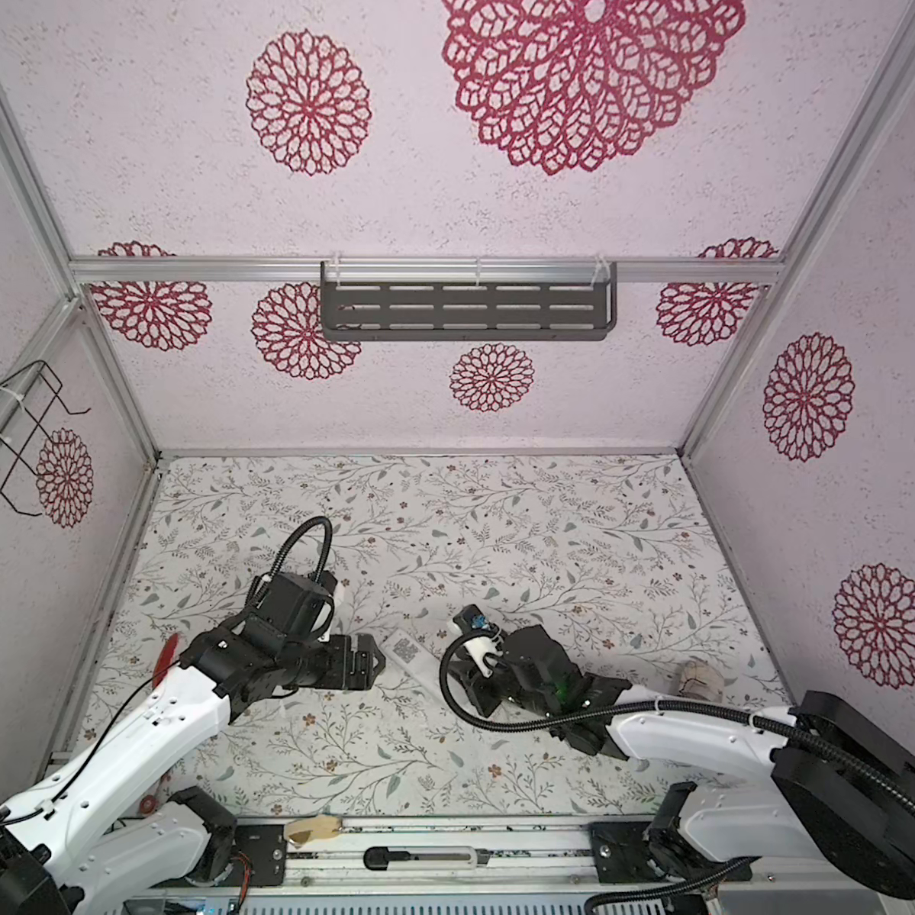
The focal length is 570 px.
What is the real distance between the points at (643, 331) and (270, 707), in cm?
93.8
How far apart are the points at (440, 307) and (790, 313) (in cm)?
60.1
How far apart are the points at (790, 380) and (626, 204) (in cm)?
41.9
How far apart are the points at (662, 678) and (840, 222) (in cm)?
75.2
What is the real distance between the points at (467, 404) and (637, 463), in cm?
38.9
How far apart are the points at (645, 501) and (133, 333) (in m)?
1.048
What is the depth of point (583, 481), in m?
1.193
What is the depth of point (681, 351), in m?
1.097
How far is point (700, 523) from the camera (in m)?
1.124
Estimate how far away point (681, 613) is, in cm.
99.1
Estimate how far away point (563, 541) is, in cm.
108.7
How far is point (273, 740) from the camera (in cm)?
85.2
